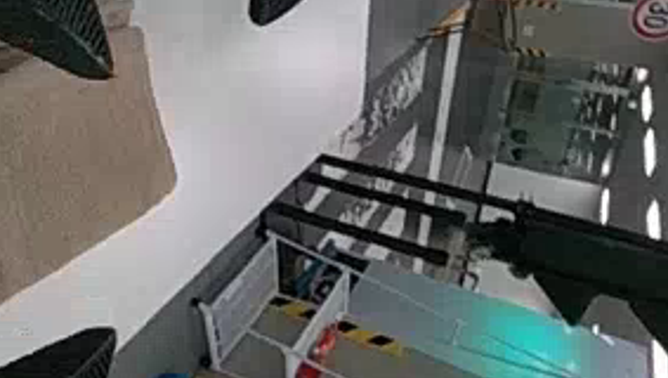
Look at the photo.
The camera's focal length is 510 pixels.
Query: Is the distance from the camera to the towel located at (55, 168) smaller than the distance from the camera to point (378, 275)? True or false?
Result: True
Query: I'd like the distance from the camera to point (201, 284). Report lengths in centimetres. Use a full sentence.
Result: Along the camera's viewing axis, point (201, 284) is 214.1 cm out.
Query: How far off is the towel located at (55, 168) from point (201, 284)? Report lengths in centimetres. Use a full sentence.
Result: The distance from point (201, 284) to the towel located at (55, 168) is 188.4 cm.
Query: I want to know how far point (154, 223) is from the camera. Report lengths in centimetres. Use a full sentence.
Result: The distance from the camera to point (154, 223) is 52.4 cm.
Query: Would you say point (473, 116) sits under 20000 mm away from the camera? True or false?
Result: True
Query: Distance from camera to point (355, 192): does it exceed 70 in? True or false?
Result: True
